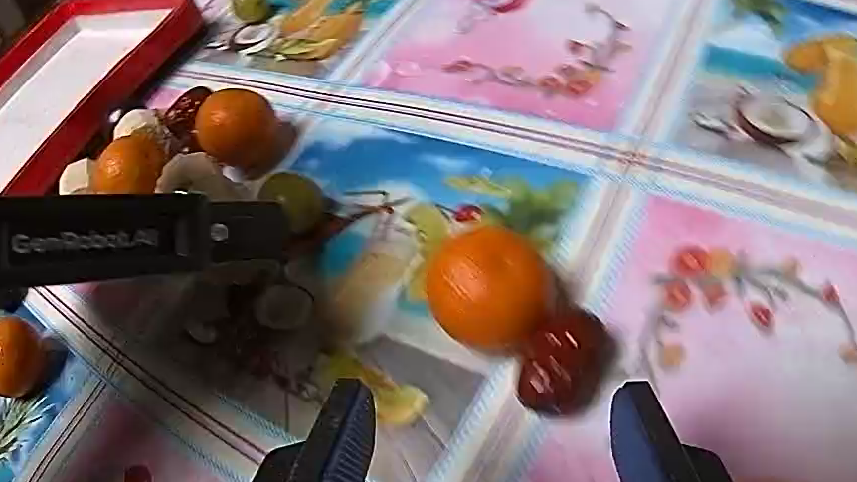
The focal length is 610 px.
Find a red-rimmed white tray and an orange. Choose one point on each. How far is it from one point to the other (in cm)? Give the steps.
Red-rimmed white tray: at (88, 54), depth ≈ 37.9 cm
Orange: at (486, 282), depth ≈ 16.6 cm
Difference in the image plane ≈ 34.1 cm
Depth difference = 37.9 - 16.6 = 21.3 cm
Distance = √(difference in the image plane² + depth difference²) = √(34.1² + 21.3²) = 40.2 cm
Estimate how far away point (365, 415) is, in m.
0.11
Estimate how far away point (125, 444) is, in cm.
18.0
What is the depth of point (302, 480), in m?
0.08
